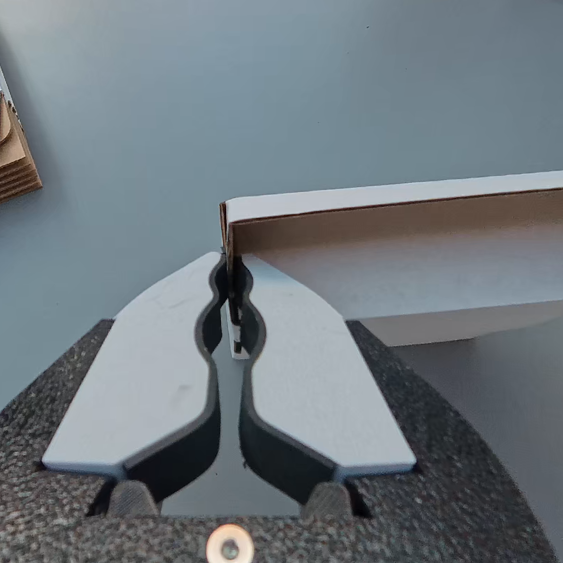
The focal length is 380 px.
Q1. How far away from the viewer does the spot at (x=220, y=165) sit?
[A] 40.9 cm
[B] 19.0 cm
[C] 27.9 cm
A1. [C] 27.9 cm

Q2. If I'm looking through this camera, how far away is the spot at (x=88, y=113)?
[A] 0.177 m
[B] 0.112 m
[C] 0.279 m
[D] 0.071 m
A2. [C] 0.279 m

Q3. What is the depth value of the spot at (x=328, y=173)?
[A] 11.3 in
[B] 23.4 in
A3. [A] 11.3 in

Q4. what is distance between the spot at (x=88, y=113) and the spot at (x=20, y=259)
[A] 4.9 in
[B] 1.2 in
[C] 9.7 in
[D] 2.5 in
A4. [A] 4.9 in

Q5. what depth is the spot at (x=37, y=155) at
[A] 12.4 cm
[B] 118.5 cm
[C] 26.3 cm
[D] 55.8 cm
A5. [C] 26.3 cm

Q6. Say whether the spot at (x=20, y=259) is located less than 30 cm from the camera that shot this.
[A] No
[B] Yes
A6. [B] Yes

